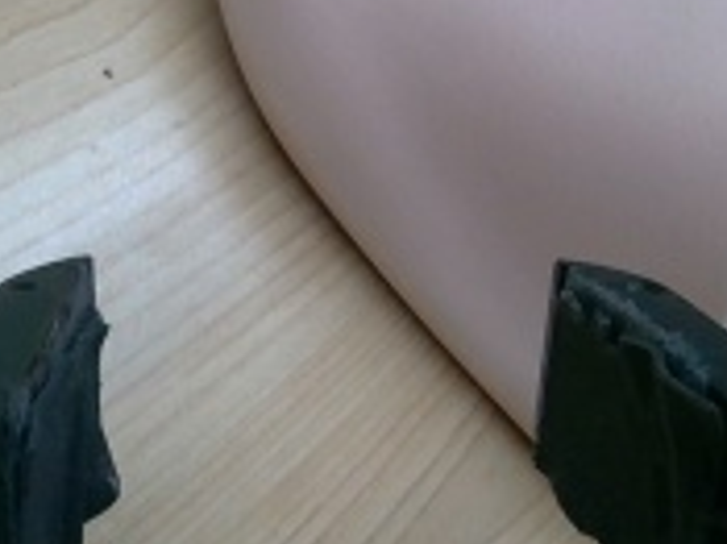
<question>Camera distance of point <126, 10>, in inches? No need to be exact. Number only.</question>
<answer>7</answer>
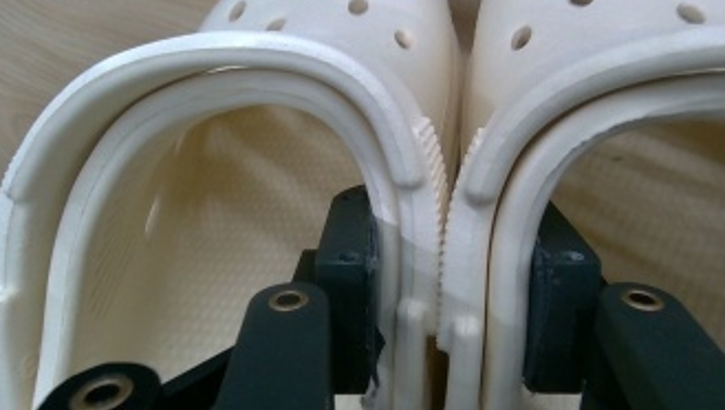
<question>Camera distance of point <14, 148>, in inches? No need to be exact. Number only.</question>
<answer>11</answer>
